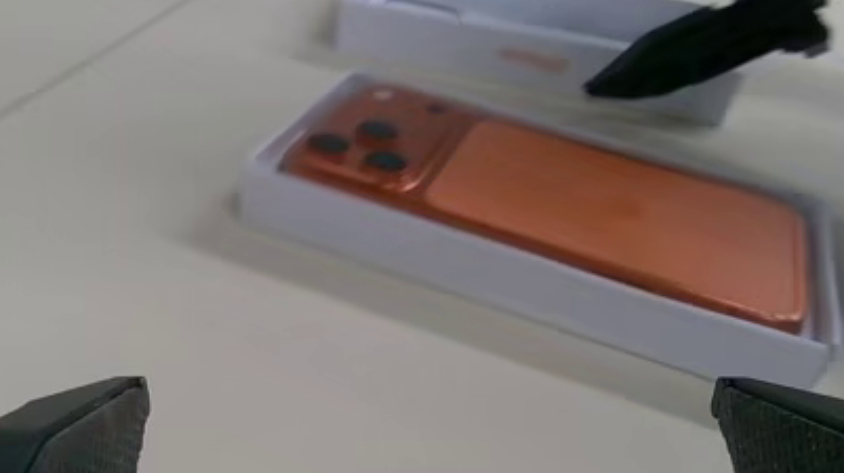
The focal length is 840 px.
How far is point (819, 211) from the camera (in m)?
0.27
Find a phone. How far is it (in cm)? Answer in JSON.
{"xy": [680, 234], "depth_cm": 25.3}
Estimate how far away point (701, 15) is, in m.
0.31
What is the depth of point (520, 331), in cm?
23.9
